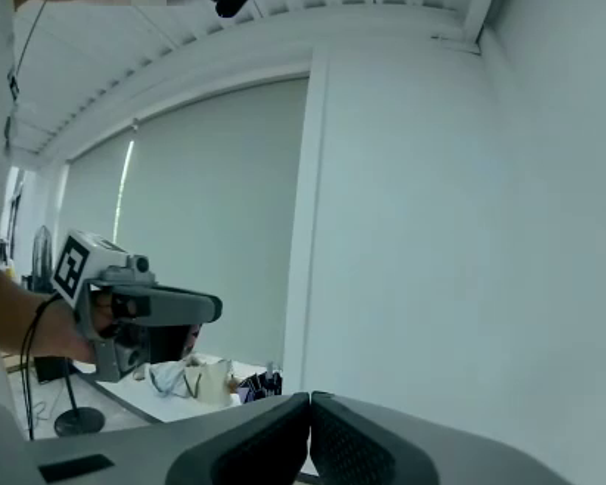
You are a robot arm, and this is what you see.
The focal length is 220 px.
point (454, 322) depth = 0.86 m
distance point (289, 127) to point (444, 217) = 1.08 m
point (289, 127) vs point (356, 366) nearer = point (356, 366)
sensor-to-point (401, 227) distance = 0.99 m
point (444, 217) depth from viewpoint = 0.94 m
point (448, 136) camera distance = 0.99 m
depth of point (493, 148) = 0.92 m
